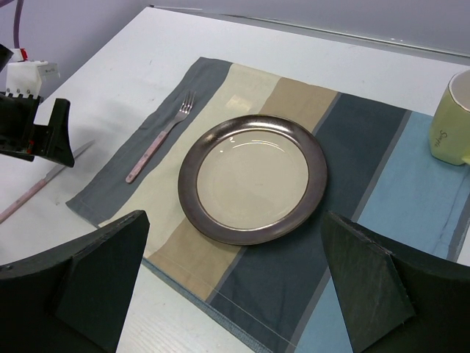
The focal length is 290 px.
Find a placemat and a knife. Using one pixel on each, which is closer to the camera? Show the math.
Placemat: pixel (269, 293), depth: about 36.0 cm
Knife: pixel (81, 150), depth: about 57.9 cm
Compare the depths: 36.0 < 57.9
Answer: placemat
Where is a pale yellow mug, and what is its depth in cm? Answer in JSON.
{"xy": [449, 132], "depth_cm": 35.3}
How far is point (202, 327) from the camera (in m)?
0.362
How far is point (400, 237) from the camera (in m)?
0.361
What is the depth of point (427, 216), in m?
0.366
